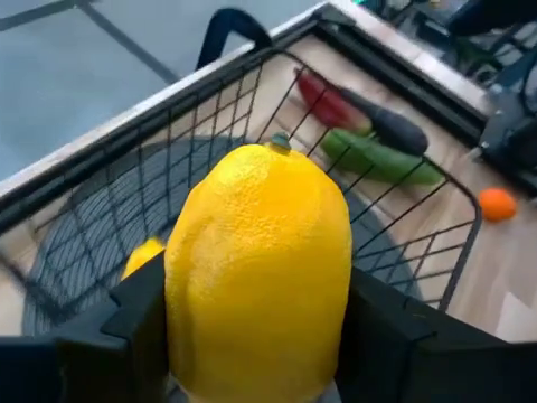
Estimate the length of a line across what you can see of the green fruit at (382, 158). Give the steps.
Actual size ≈ 4.0 cm
Opposite edges: (375, 180), (386, 146)
Size in the image = √((386 - 375)² + (180 - 146)²) = 36 px
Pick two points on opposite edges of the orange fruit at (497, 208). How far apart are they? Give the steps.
Actual size ≈ 4.2 cm
Opposite edges: (497, 188), (497, 221)
Size in the image = 221 - 188 = 33 px
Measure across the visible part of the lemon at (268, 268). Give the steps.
Actual size ≈ 4.0 cm
Opposite edges: (166, 268), (350, 268)
Size in the image = 350 - 166 = 184 px
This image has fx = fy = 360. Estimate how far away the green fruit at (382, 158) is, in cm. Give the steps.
Depth = focal length × actual size / size in the image = 360 × 4.0 / 36 = 40.0 cm
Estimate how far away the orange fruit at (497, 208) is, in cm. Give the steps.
Depth = focal length × actual size / size in the image = 360 × 4.2 / 33 = 45.8 cm
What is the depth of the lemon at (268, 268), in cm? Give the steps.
Depth = focal length × actual size / size in the image = 360 × 4.0 / 184 = 7.8 cm
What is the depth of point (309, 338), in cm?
7.6
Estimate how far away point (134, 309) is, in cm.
6.8
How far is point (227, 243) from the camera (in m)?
0.074
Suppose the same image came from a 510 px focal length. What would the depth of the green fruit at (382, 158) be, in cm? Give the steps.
Depth = focal length × actual size / size in the image = 510 × 4.0 / 36 = 56.7 cm
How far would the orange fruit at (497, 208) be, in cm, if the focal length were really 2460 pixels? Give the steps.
Depth = focal length × actual size / size in the image = 2460 × 4.2 / 33 = 313.1 cm
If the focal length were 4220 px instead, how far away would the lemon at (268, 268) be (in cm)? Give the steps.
Depth = focal length × actual size / size in the image = 4220 × 4.0 / 184 = 91.7 cm
